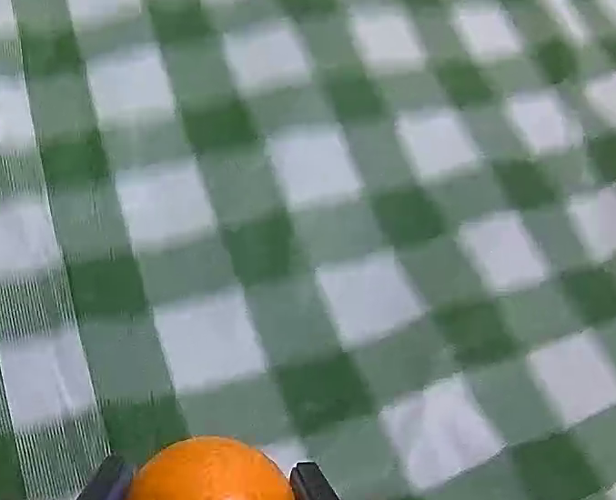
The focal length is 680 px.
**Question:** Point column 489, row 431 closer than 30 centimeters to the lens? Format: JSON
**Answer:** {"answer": true}

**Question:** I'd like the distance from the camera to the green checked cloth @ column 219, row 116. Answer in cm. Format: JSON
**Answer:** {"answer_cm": 28.1}

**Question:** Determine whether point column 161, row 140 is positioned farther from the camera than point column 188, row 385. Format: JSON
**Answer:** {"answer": true}

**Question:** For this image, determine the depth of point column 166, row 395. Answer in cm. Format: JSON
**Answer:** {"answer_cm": 21.2}

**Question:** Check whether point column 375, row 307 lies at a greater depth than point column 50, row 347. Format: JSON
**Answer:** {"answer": true}

